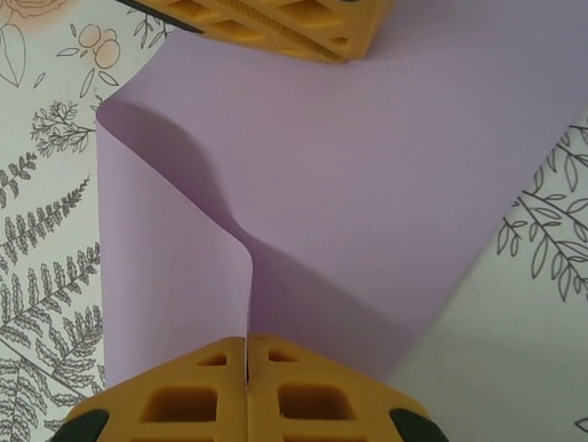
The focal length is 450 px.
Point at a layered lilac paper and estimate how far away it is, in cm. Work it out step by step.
Location: (364, 178)
Edges: (98, 156), (550, 146)
Size in pixels = √((550 - 98)² + (156 - 146)²) = 452 px
Actual size ≈ 11.1 cm
Distance = focal length · actual size / size in pixels = 450 · 11.1 / 452 = 11.1 cm
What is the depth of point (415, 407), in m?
0.06
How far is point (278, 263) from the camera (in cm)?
10.7
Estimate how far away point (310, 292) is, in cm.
10.3
